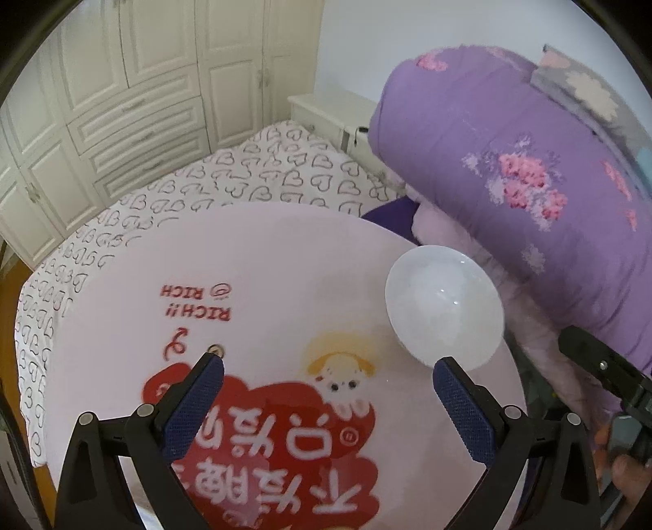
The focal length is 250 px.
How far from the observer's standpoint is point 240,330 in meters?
0.25

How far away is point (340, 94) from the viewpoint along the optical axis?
1.26 metres

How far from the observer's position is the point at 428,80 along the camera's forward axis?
0.28 m

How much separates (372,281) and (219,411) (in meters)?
0.21

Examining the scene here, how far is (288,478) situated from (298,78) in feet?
5.97

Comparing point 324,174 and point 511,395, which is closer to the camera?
point 511,395

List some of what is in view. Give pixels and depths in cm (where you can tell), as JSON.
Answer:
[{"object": "big purple floral quilt", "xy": [530, 188]}, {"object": "heart-print sheet", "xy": [253, 171], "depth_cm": 100.8}, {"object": "round pink table", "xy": [285, 261], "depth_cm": 29.3}, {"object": "white bowl", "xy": [444, 310]}]

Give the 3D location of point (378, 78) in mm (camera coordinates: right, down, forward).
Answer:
(255, -1085, 1058)

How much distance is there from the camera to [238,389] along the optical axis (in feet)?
0.72

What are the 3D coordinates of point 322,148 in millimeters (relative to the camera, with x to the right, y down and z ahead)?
(-34, -589, 1041)

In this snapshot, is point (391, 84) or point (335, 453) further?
point (391, 84)

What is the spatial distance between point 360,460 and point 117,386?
0.867 ft

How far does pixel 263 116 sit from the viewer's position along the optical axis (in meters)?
1.38

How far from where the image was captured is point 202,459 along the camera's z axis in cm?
18.1

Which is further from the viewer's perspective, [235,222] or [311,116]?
[311,116]

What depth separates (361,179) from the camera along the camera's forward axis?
0.96 metres

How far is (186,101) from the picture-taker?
990mm

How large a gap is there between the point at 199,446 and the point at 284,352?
0.13 metres
